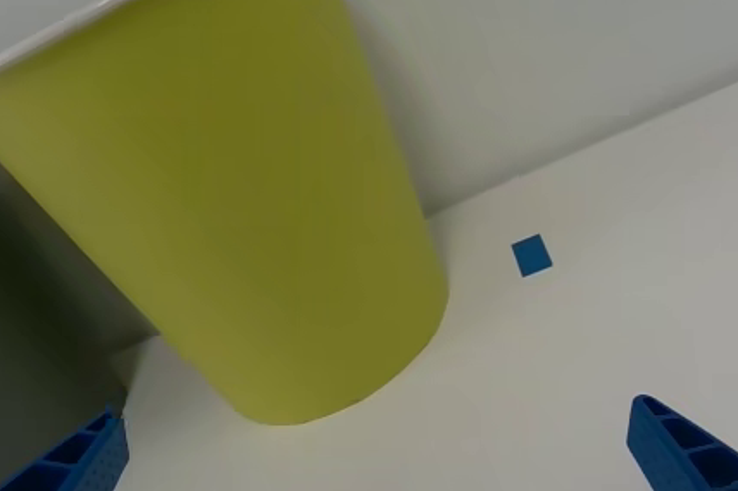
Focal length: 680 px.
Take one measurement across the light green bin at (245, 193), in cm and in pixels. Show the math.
True size ~ 16.1 cm
Edges: (101, 270), (388, 123)
Apparent size = sqrt((388 - 101)**2 + (270 - 123)**2) = 322 px
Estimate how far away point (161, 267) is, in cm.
31.1
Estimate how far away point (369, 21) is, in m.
0.439
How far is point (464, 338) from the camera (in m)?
0.369
